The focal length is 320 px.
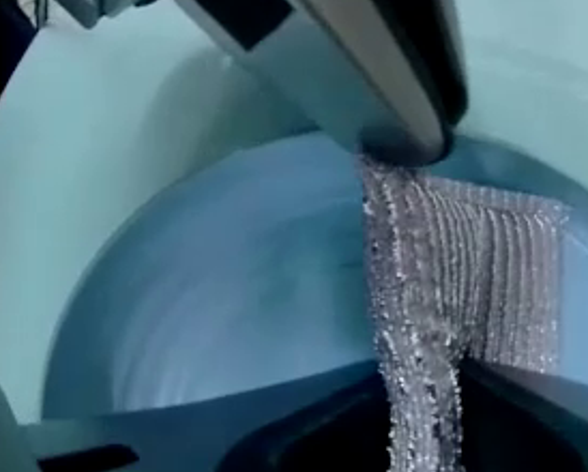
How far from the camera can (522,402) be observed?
6.3cm

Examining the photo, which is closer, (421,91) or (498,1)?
(421,91)

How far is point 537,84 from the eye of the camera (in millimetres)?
126

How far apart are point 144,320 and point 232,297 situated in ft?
0.116

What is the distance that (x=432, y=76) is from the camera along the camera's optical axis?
0.286 feet

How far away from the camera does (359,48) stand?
0.192 feet

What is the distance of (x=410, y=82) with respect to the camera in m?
0.067

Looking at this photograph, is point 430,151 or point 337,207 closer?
point 430,151

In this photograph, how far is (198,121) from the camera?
6.02 inches

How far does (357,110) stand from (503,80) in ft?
0.389

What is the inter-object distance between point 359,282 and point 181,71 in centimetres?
13.5

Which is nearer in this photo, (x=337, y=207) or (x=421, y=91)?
(x=421, y=91)

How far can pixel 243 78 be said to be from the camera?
0.155 metres

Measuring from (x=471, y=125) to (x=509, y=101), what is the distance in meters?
0.028

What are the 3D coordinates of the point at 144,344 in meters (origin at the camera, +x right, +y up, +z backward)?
(-0.058, -0.040, -0.129)

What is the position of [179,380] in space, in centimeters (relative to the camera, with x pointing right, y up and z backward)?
(-4.8, -5.6, -13.4)

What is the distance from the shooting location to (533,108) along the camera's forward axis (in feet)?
0.407

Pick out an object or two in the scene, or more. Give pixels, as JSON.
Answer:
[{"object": "silver mesh scrubber", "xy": [464, 267]}]
